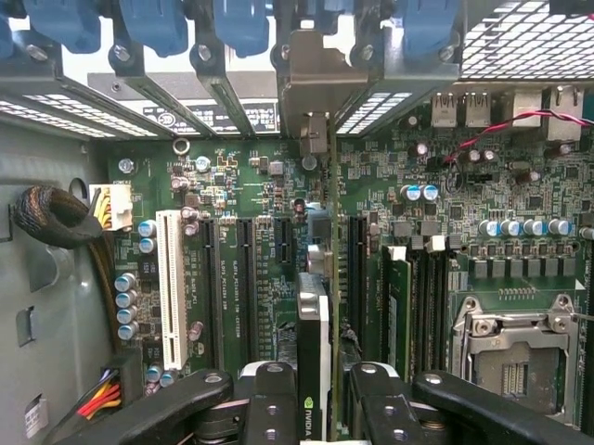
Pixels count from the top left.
what depth is the gpu located at [313, 324] at
Answer:
130 mm
Tell me the distance from the viewpoint to the green motherboard located at [520, 185].
Answer:
206 mm
distance camera the blue retention clips located at [153, 28]
Answer:
79 mm
How far away from the viewer does pixel [31, 27] sit?
Answer:
87 mm
